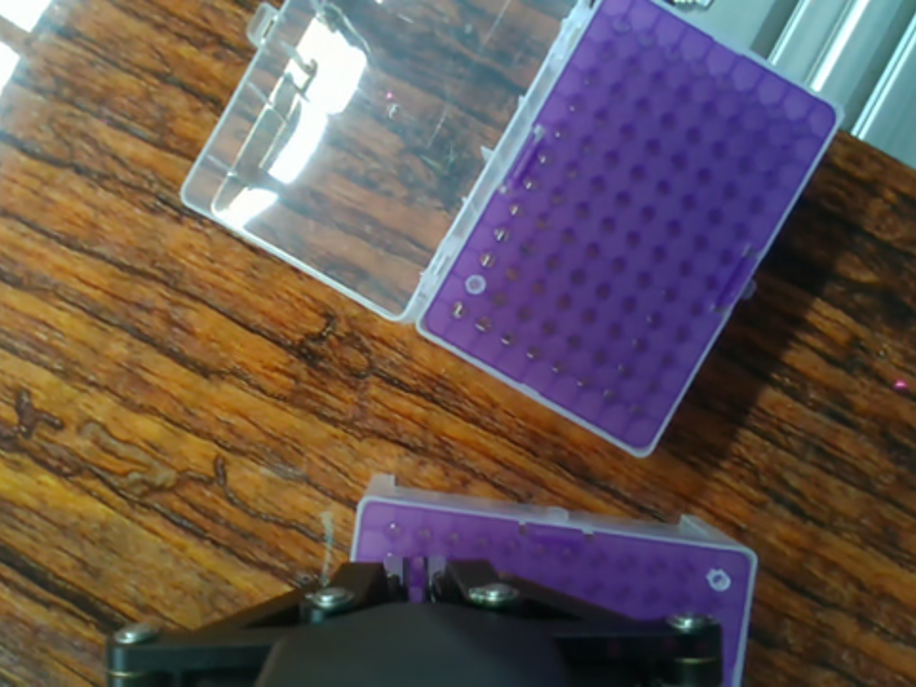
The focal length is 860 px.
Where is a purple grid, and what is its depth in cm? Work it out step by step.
Location: (626, 228)
Opposite edges: (534, 389), (728, 49)
Size in pixels = sqrt((728 - 534)^2 + (389 - 49)^2) = 391 px
Physical size: about 11.7 cm
Distance = focal length * physical size / size in pixels = 860 * 11.7 / 391 = 25.7 cm
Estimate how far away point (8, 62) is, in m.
0.299
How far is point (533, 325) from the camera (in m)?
0.261
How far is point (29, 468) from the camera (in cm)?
30.2
